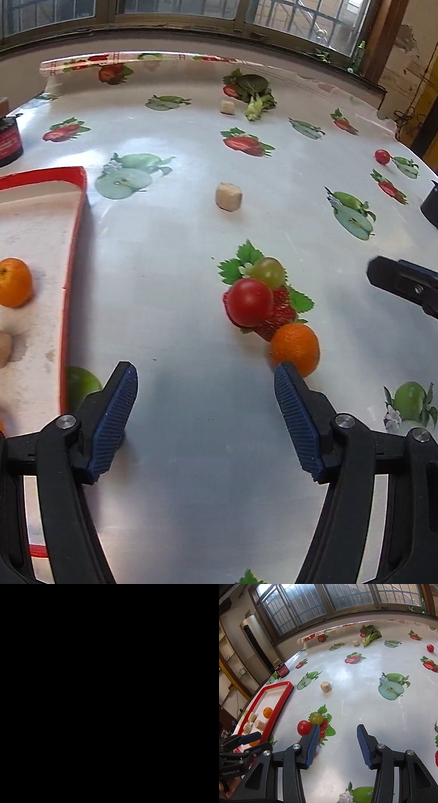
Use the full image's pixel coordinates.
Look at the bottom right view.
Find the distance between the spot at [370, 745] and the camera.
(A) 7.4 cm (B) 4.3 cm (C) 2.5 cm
A
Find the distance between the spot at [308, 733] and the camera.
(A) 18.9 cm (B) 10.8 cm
A
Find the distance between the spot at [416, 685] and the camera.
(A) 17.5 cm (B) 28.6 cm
A
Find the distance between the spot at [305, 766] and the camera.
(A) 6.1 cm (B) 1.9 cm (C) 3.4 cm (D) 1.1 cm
A
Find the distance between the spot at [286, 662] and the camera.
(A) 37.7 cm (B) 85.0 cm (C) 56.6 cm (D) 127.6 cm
C
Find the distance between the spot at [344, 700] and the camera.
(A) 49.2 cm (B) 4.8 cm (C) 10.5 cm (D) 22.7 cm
D
